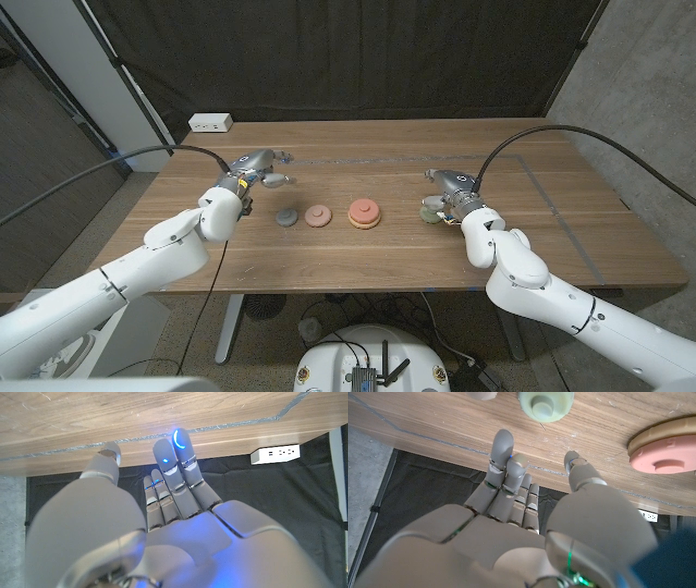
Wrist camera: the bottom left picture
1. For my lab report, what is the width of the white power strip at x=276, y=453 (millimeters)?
Somewhere near 61 mm.
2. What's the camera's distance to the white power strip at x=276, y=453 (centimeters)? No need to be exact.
That's 46 cm.
